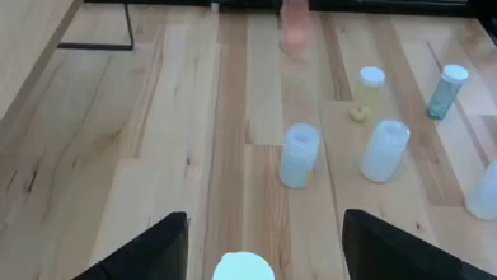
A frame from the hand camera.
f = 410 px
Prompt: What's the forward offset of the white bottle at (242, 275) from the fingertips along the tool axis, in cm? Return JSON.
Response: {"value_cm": 12.2}

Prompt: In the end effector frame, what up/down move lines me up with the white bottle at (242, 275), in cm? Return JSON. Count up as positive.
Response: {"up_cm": -10.2}

